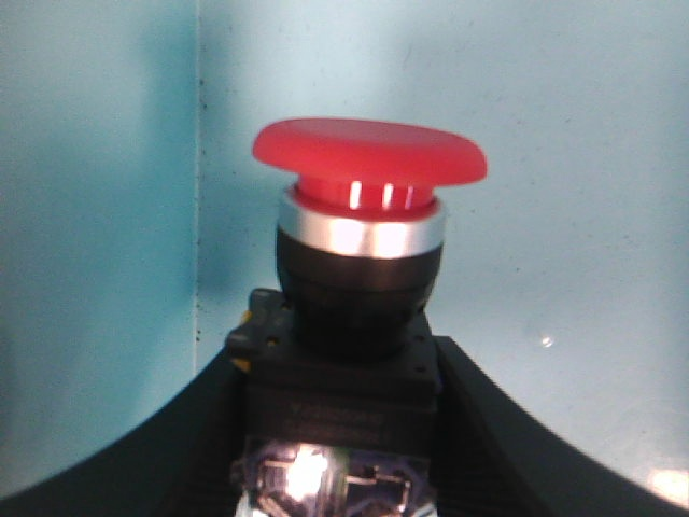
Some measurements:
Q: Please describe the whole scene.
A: A push button with a red mushroom-shaped head, a silver collar and a black body is in the middle of the view. Dark parts that look like a gripper reach in from the bottom on both sides of it. Behind it is a pale blue surface with a thin line running down the left side and some bright reflections at the lower right.
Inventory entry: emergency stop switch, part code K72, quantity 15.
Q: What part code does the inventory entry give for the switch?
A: Part code K72
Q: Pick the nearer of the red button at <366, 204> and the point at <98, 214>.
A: The red button
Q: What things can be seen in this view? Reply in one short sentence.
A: A red mushroom-shaped push button with a silver collar and black body, dark gripper parts, and a pale blue surface.
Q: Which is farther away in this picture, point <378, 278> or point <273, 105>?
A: Point <273, 105>
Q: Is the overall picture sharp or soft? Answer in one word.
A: Soft
